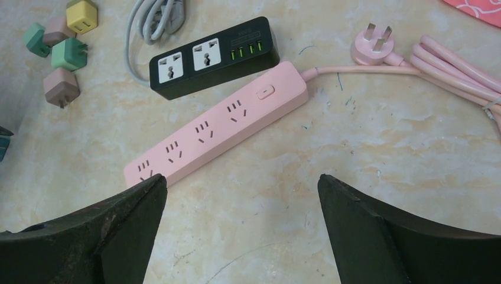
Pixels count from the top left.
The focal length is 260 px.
If the gripper pushed the plug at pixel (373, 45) sideways away from itself, which way would the plug slide, right or left, from the camera's view? -> right
If the camera had to dodge the plug, which way should it dodge, right or left? -> left
Cutting away the image from the bottom up, is the plug gone before the pink power strip at pixel (273, 94)? -> no
